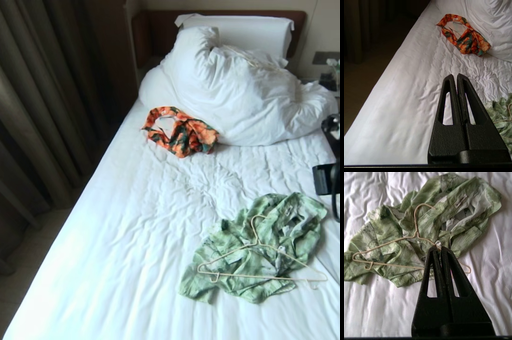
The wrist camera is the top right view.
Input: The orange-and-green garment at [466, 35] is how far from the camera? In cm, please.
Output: 108.6 cm
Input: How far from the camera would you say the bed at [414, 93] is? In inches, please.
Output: 31.2 in
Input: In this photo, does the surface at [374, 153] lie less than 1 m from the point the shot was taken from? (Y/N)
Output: Y
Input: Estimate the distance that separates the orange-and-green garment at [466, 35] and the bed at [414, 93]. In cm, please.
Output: 61.2 cm
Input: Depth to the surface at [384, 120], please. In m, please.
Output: 0.666 m
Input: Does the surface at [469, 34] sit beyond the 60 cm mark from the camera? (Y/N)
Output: Y
